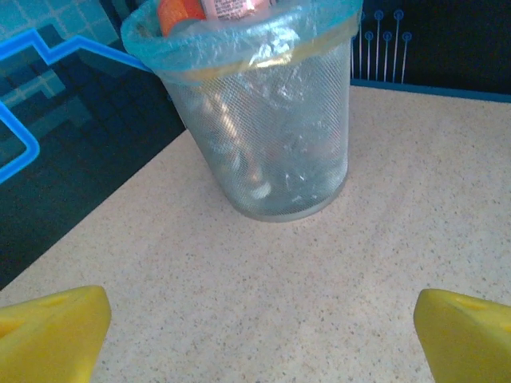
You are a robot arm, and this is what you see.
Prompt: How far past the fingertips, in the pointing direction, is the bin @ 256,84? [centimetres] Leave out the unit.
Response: 24.9

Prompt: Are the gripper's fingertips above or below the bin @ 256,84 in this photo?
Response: below

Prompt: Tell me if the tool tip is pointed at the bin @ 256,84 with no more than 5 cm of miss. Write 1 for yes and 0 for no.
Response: 1

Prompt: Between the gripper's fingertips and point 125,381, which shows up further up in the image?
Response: the gripper's fingertips

